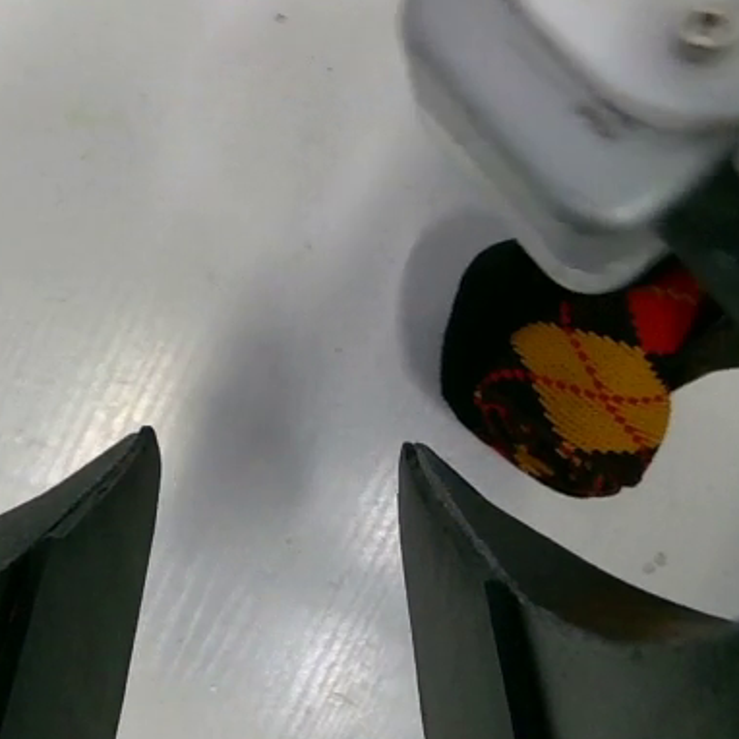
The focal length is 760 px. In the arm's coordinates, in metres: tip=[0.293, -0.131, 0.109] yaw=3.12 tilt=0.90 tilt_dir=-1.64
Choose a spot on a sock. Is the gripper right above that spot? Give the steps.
Sock: at (563, 376)
Spot straight below the gripper: (276, 426)
Error right in the picture: about 0.077 m
Error up in the picture: about 0.017 m
Picture right, in the arm's axes = (cos(yaw), sin(yaw)) = (cos(3.12), sin(3.12)) = (-1.000, 0.022)
Picture up, in the arm's axes = (-sin(yaw), cos(yaw)) = (-0.022, -1.000)
Move = error right * picture right + error up * picture up = 0.077 * (-1.000, 0.022) + 0.017 * (-0.022, -1.000) = (-0.077, -0.015) m
Target = tip + move = (0.293, -0.131) + (-0.077, -0.015) = (0.216, -0.146) m
Distance to move = sqrt((-0.077)^2 + (-0.015)^2) = 0.078 m
Lined up (within 0.02 m)? 0.078 >= 0.02, so no
